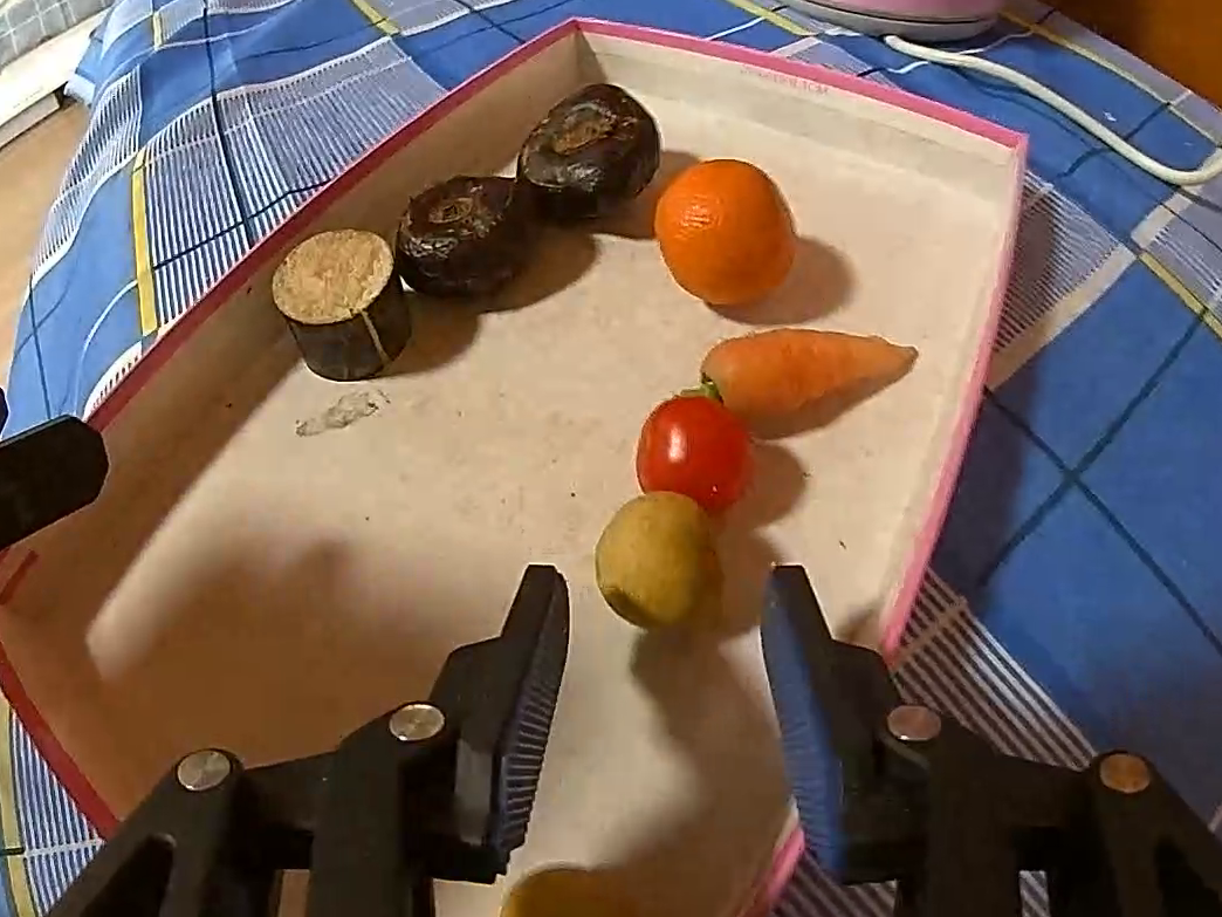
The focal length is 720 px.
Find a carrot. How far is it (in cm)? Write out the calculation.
Position in the image: (803, 370)
Edge pixels: (806, 329), (813, 410)
Span in the image = √((813 − 806)² + (410 − 329)²) = 81 px
Real span ≈ 1.9 cm
Distance = focal length × real span / span in the image = 720 × 1.9 / 81 = 16.9 cm
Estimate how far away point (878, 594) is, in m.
0.141
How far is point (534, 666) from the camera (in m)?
0.091
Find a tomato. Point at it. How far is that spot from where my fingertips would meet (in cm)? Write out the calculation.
Where the fingertips would meet: at (670, 591), depth ≈ 12.9 cm
Tomato: at (694, 452), depth ≈ 14.3 cm
Ahead = object depth − fingertip depth = 14.3 − 12.9 = 1.4 cm
Right of the fingertips ≈ 0.5 cm
Down from the fingertips ≈ -2.5 cm
Straight-line distance = √(ahead² + right² + down²) = √(1.4² + 0.5² + (-2.5)²) = 2.9 cm
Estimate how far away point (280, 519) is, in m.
0.156
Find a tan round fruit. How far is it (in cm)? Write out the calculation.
Position in the image: (657, 558)
Edge pixels: (648, 493), (665, 628)
Span in the image = √((665 − 648)² + (628 − 493)²) = 136 px
Real span ≈ 2.5 cm
Distance = focal length × real span / span in the image = 720 × 2.5 / 136 = 13.2 cm
